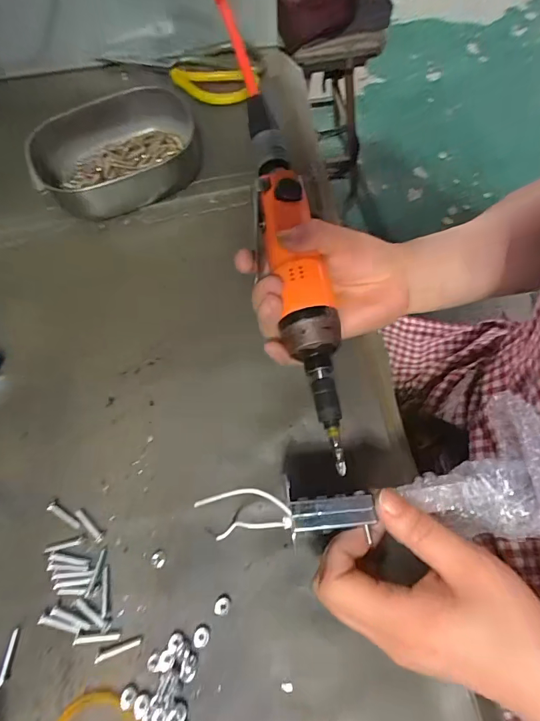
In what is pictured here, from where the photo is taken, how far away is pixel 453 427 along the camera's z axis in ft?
1.07

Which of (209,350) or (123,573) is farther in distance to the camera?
(209,350)

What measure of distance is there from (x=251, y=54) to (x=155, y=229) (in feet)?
0.93

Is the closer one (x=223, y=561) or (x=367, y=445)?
(x=223, y=561)

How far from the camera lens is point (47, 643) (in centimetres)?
23.7

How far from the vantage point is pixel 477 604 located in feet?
0.57

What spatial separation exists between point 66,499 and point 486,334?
1.420 ft

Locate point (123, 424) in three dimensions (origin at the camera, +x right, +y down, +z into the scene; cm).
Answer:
(-11.3, 5.0, 29.3)

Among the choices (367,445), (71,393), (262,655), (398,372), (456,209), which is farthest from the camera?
(456,209)

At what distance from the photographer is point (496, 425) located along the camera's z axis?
0.27 metres

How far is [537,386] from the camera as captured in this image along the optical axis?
228 mm

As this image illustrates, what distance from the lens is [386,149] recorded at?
146.6 centimetres

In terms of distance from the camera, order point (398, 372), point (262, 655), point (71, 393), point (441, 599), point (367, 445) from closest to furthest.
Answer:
point (441, 599) → point (262, 655) → point (367, 445) → point (71, 393) → point (398, 372)

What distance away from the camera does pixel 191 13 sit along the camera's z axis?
0.47m

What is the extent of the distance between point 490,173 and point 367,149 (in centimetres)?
45.2

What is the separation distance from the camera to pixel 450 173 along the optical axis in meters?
1.38

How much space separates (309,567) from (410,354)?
27.7cm

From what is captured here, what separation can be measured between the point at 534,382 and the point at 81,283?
1.219 feet

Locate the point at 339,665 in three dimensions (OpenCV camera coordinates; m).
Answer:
(0.041, 0.180, 0.225)

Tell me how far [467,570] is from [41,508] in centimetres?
27.1

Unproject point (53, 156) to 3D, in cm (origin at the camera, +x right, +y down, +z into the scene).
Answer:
(-22.2, -20.9, 39.1)

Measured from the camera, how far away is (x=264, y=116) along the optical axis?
0.32 metres

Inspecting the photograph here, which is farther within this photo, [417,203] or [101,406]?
[417,203]
